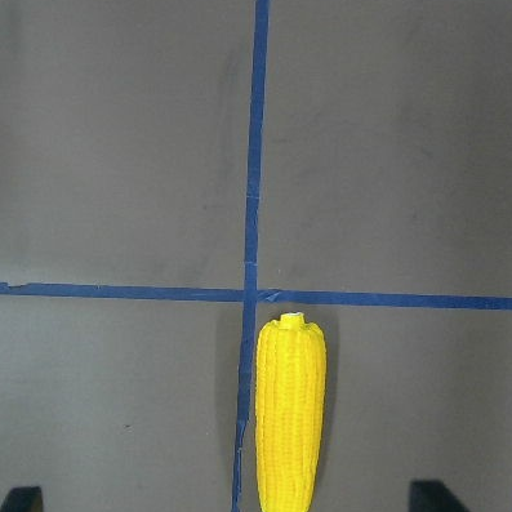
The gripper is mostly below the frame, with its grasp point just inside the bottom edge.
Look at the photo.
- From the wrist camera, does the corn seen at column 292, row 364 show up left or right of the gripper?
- Right, as far as I can tell.
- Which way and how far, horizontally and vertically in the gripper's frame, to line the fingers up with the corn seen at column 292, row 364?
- You'd move 6.6 cm to the right and 2.8 cm down.
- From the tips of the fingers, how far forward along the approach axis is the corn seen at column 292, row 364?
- It's 26.3 cm.
